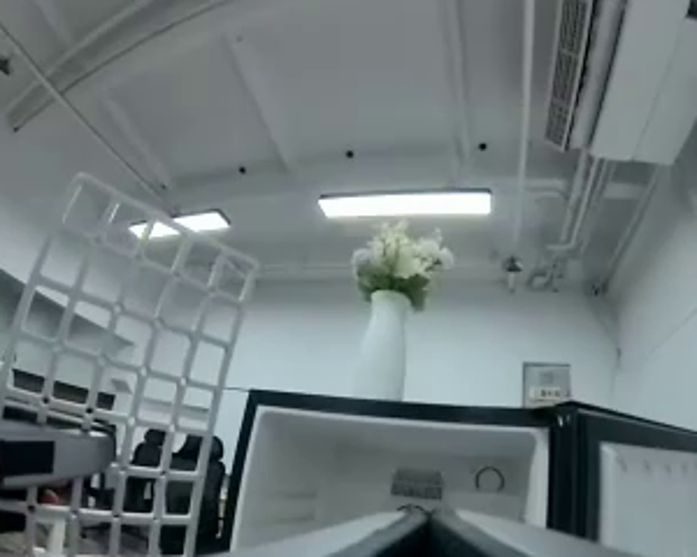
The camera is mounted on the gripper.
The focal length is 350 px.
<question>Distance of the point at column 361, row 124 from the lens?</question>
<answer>Around 264 centimetres.</answer>
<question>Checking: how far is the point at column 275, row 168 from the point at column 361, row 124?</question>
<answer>I'd say 94 centimetres.</answer>
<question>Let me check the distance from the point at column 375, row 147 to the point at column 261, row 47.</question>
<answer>Looks like 110 centimetres.</answer>
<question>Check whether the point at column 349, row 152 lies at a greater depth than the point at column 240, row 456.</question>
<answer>Yes.</answer>
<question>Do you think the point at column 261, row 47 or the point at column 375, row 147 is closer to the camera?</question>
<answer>The nearer one is the point at column 261, row 47.</answer>
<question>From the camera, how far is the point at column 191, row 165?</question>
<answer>Somewhere near 339 centimetres.</answer>
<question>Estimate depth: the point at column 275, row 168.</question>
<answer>I'd estimate 320 centimetres.</answer>
